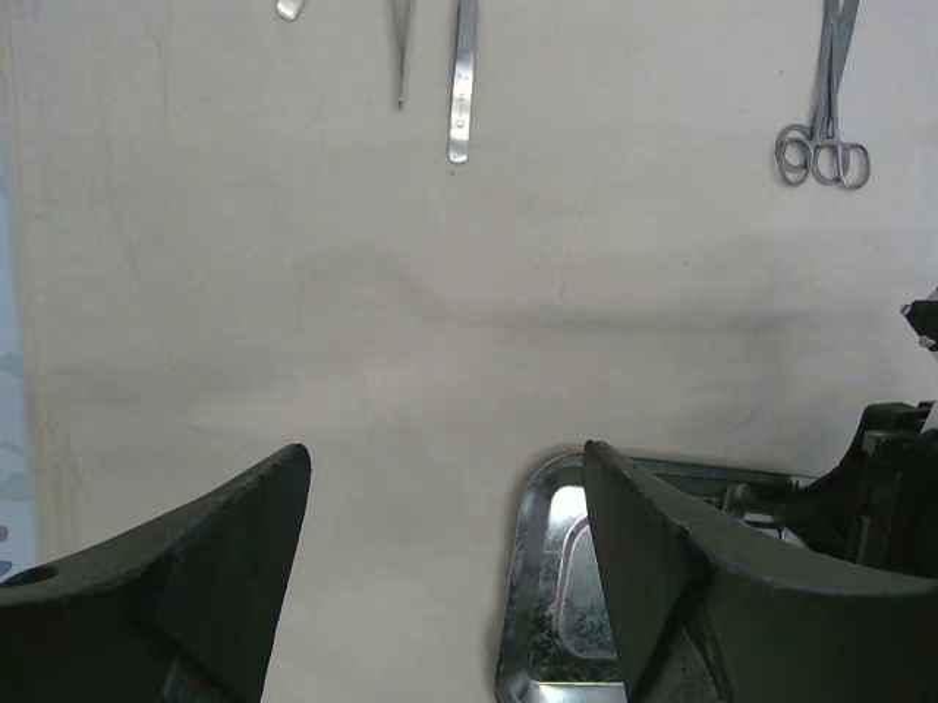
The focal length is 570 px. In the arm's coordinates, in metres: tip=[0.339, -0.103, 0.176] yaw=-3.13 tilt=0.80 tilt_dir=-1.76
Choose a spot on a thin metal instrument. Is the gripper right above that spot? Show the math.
Thin metal instrument: pixel (463, 72)
Spot straight below the gripper: (399, 384)
Error right in the picture ≈ 0.034 m
Error up in the picture ≈ 0.166 m
Picture right, in the arm's axes = (cos(yaw), sin(yaw)) = (cos(-3.13), sin(-3.13)) = (-1.000, -0.012)
Picture up, in the arm's axes = (-sin(yaw), cos(yaw)) = (0.012, -1.000)
Move = error right × picture right + error up × picture up = 0.034 × (-1.000, -0.012) + 0.166 × (0.012, -1.000) = (-0.032, -0.166) m
Target = tip + move = (0.339, -0.103) + (-0.032, -0.166) = (0.307, -0.269) m
Distance to move = √((-0.032)² + (-0.166)²) = 0.169 m
Lined up (within 0.02 m)? 0.169 ≥ 0.02, so no
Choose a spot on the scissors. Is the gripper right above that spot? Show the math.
Scissors: pixel (815, 139)
Spot straight below the gripper: (399, 384)
Error right in the picture ≈ 0.256 m
Error up in the picture ≈ 0.146 m
Picture right, in the arm's axes = (cos(yaw), sin(yaw)) = (cos(-3.13), sin(-3.13)) = (-1.000, -0.012)
Picture up, in the arm's axes = (-sin(yaw), cos(yaw)) = (0.012, -1.000)
Move = error right × picture right + error up × picture up = 0.256 × (-1.000, -0.012) + 0.146 × (0.012, -1.000) = (-0.254, -0.149) m
Target = tip + move = (0.339, -0.103) + (-0.254, -0.149) = (0.085, -0.252) m
Distance to move = √((-0.254)² + (-0.149)²) = 0.294 m
Lined up (within 0.02 m)? 0.294 ≥ 0.02, so no
